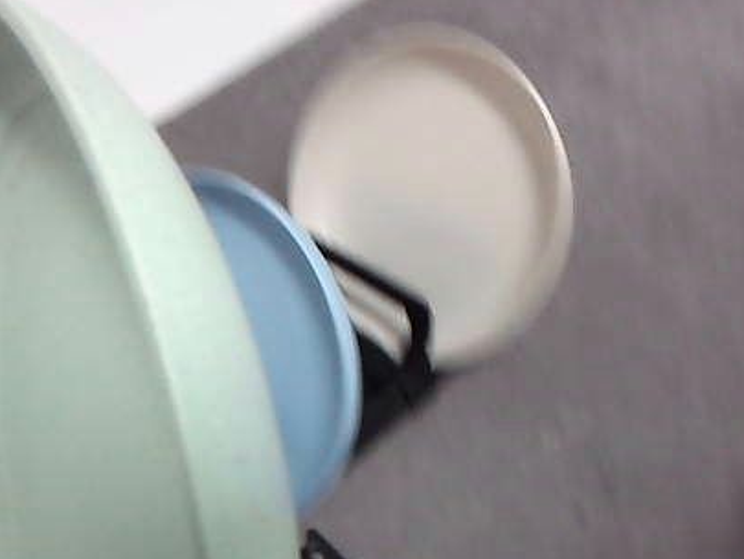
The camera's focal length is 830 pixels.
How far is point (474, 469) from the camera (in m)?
0.506
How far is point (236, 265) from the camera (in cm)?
46.3
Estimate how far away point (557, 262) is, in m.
0.460
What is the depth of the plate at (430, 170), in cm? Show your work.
Real size ~ 19.4 cm
Edge pixels: (336, 68), (550, 291)
Size in pixels = sqrt((550 - 336)**2 + (291 - 68)**2) = 309 px
Distance = focal length * real size / size in pixels = 830 * 19.4 / 309 = 52.1 cm
